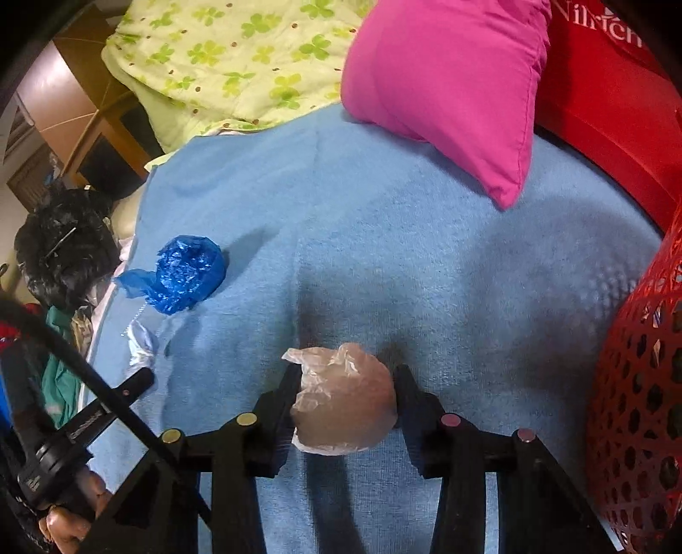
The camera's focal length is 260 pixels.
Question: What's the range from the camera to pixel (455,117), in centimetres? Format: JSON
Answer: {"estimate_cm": 15.6}

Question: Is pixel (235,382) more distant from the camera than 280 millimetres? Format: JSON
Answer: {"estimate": false}

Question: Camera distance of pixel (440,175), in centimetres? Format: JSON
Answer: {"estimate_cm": 21.0}

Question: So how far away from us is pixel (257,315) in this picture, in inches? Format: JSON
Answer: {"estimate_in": 8.1}

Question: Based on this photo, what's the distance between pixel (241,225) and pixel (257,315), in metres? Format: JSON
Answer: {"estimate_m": 0.145}

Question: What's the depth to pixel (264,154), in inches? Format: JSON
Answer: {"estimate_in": 15.6}

